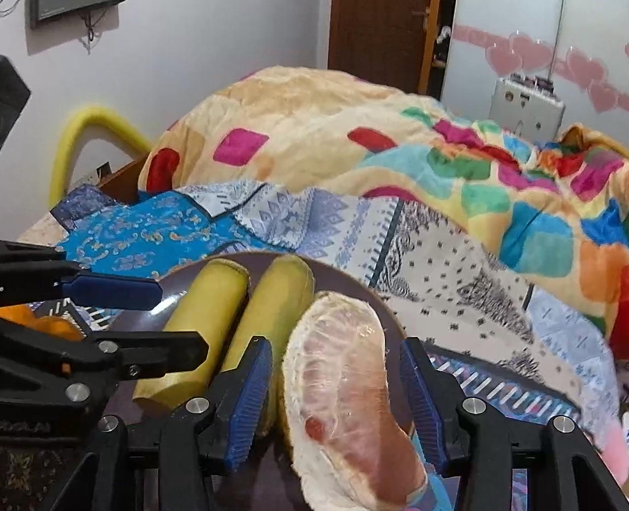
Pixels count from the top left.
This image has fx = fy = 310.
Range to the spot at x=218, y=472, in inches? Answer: 2.4 in
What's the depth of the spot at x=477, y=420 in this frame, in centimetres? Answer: 6.4 cm
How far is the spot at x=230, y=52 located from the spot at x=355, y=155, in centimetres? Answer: 152.5 cm
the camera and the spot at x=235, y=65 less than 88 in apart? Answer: Yes
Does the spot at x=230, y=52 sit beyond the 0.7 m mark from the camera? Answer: Yes
